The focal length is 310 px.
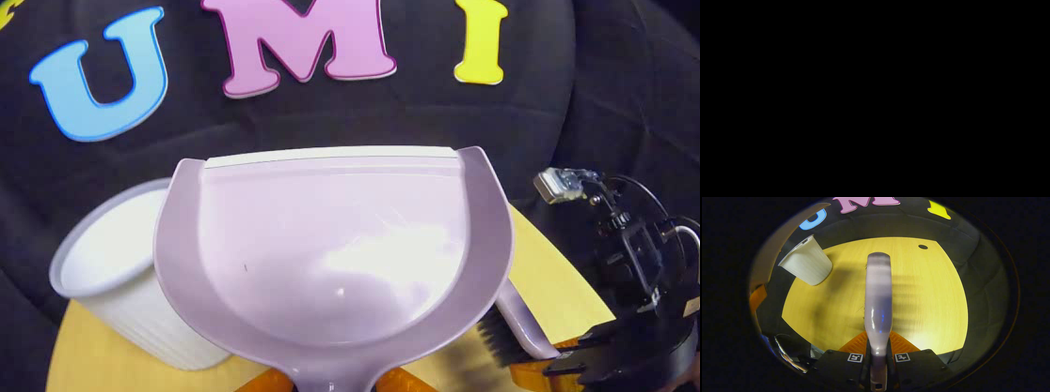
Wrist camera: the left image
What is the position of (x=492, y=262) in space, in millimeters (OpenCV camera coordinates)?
(69, 33, 130)

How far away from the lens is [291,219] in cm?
15.5

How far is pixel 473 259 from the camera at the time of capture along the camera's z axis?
0.467 ft

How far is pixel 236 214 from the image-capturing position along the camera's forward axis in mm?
154

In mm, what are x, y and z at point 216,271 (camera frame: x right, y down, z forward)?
(-69, 42, 139)

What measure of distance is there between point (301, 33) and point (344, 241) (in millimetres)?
471

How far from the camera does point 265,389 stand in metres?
0.087

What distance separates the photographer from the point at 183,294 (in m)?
0.112

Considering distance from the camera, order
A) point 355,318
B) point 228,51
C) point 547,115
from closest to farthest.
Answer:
point 355,318, point 228,51, point 547,115

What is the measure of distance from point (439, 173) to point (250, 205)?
10.7 centimetres

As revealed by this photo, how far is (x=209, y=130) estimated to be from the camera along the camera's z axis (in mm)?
518

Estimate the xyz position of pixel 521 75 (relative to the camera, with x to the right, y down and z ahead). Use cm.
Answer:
(40.7, -34.9, 58.4)

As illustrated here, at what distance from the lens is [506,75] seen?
1.903 ft

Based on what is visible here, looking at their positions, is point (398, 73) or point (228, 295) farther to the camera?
point (398, 73)

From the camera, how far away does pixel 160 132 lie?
48.5cm

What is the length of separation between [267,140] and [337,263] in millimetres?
471

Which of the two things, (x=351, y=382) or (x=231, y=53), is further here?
(x=231, y=53)

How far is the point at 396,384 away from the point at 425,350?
0.019 m

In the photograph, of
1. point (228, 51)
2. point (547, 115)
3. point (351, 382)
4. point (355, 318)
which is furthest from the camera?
point (547, 115)

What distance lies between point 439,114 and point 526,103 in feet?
0.866

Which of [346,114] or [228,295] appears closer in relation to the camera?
[228,295]

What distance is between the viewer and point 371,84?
53.7 centimetres

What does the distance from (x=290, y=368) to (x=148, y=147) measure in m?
0.577
